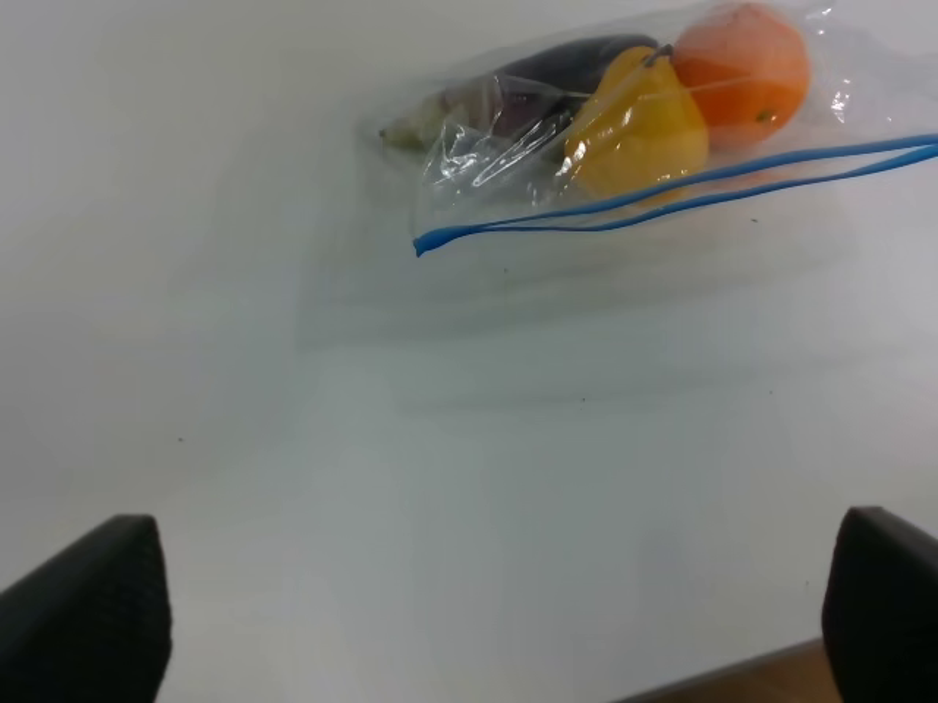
**Question:** What forward distance along the gripper's pointing direction separates the fingertips from the bag at x=499, y=123? Report lengths in centimeters. Return JSON.
**Answer:** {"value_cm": 42.5}

**Question:** With respect to the gripper, is the brown strip at x=735, y=675 located on the left or on the right? Return JSON.
**Answer:** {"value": "right"}

**Question:** Which direction, up or down in its own view, must the hand go to point right at the brown strip at x=735, y=675? Return JSON.
**Answer:** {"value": "down"}

**Question:** How far does the TCP still need to travel forward to reach the level of the brown strip at x=735, y=675? Report lengths in centimeters. Return JSON.
**Answer:** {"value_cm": 15.8}

